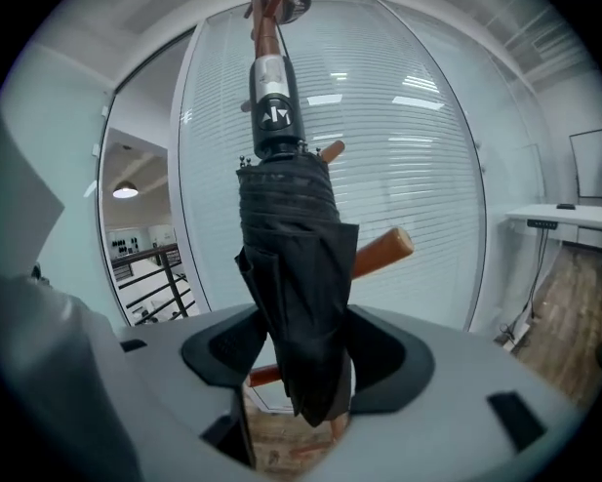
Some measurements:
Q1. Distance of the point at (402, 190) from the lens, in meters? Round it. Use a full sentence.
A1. The point at (402, 190) is at a depth of 0.34 m.

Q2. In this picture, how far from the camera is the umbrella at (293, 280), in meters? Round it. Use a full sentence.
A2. The distance from the camera to the umbrella at (293, 280) is 0.08 m.

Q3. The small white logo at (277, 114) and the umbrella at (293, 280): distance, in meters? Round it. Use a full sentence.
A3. The distance from the small white logo at (277, 114) to the umbrella at (293, 280) is 0.10 m.

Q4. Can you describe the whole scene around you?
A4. Your gripper is positioned around a folded black umbrella that hangs on a wooden stand with rounded pegs. Behind it is a glass partition with blinds, and an open doorway to the left shows a railing and a ceiling lamp. A white table stands on a wood-look floor to the right.

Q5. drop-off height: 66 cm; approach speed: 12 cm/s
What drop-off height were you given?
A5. The drop-off height is 66 cm.

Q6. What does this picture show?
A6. A folded black umbrella hangs from a wooden stand in front of your gripper, with a glass-walled office behind it.

